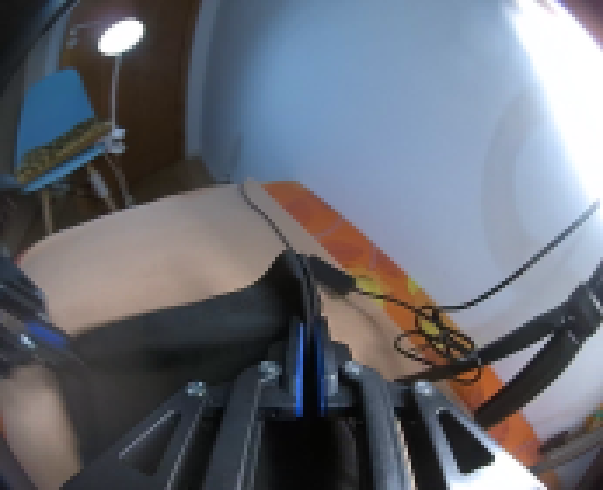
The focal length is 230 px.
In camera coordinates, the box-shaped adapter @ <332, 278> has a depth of two hundred fifty-two millimetres.
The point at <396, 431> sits forty-eight millimetres from the camera.
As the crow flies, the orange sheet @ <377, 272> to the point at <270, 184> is two hundred seventy-six millimetres.
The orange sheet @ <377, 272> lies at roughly three hundred two millimetres from the camera.
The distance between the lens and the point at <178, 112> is one thousand forty-three millimetres.
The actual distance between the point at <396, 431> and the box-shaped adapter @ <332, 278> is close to two hundred six millimetres.
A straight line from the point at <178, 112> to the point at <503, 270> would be one thousand five hundred ninety-five millimetres long.
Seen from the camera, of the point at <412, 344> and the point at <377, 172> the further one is the point at <377, 172>.
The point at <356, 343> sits two hundred sixteen millimetres from the camera.
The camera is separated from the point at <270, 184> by four hundred forty-four millimetres.
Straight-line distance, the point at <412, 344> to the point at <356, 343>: sixty-eight millimetres.
